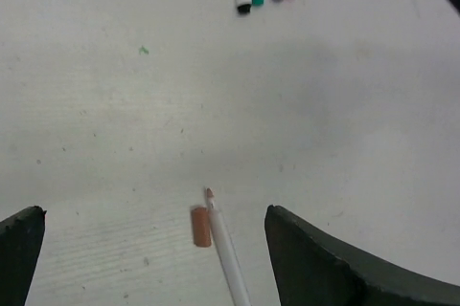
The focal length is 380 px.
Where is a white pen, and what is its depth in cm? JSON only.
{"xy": [222, 239], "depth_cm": 30.6}
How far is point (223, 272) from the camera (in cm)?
31.2
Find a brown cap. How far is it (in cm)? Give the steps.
Position in the image: (200, 223)
Endpoints: (199, 206), (203, 246)
Span in pixels = √((203 − 199)² + (246 − 206)²) = 40 px
Real span ≈ 3.2 cm
Distance from the camera = focal length × real span / span in pixels = 380 × 3.2 / 40 = 30.4 cm
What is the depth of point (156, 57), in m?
0.292
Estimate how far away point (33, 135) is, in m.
0.257
